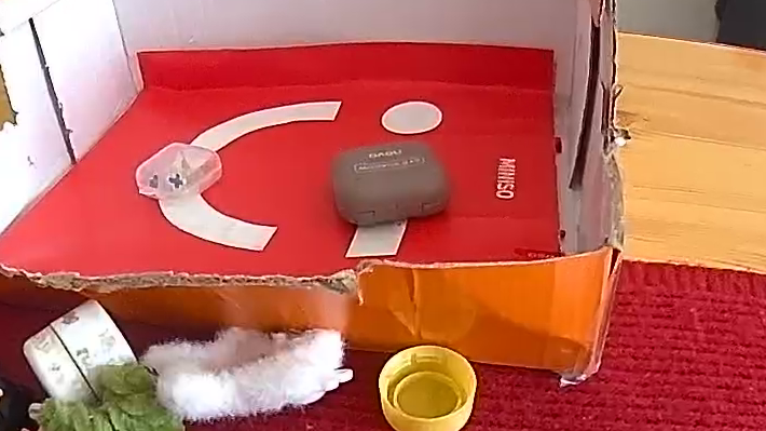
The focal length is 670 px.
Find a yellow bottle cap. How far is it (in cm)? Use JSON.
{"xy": [426, 387], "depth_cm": 21.5}
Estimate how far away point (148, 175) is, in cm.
31.5
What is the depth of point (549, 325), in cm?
19.3
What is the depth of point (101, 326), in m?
0.215
